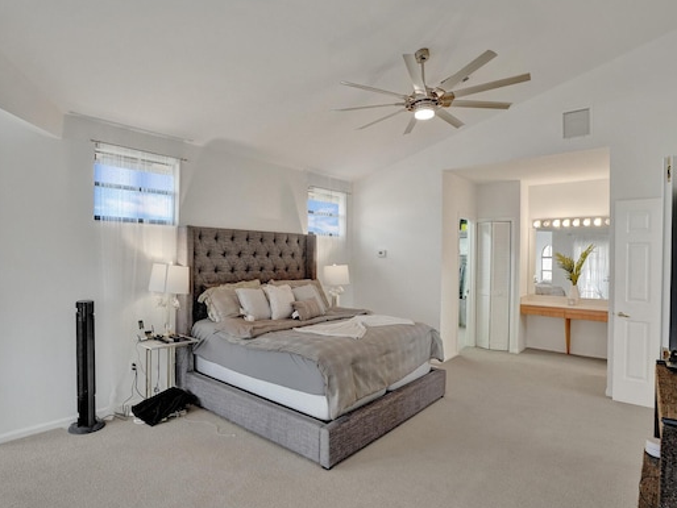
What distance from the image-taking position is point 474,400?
3922 mm

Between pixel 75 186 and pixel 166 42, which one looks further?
pixel 75 186

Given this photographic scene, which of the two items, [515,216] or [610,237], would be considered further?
[515,216]

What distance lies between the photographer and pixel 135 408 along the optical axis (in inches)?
128

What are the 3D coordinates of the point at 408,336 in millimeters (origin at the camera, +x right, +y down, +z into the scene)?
(617, 732, 3522)

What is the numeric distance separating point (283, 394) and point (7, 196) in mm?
2554

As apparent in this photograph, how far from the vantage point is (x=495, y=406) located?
12.5 feet

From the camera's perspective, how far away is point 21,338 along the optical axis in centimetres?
293

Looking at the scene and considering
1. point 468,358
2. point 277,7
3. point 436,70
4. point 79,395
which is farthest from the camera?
point 468,358

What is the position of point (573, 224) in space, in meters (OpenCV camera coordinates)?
(3.36, -0.42, 5.84)

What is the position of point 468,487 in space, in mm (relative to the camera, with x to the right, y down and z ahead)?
(789, 1433, 2439)

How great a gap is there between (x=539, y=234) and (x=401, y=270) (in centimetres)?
229

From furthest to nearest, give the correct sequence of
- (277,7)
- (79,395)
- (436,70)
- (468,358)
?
1. (468,358)
2. (436,70)
3. (79,395)
4. (277,7)

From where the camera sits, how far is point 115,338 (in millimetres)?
3453

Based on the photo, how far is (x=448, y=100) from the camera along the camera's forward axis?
2953 millimetres

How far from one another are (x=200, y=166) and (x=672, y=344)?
13.4 ft

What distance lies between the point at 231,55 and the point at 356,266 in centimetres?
386

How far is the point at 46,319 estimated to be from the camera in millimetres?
3058

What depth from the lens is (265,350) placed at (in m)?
2.99

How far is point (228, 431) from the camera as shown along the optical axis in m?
3.11

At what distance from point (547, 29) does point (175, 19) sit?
2900 mm

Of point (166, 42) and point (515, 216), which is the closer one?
point (166, 42)

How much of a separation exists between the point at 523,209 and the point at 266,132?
395cm
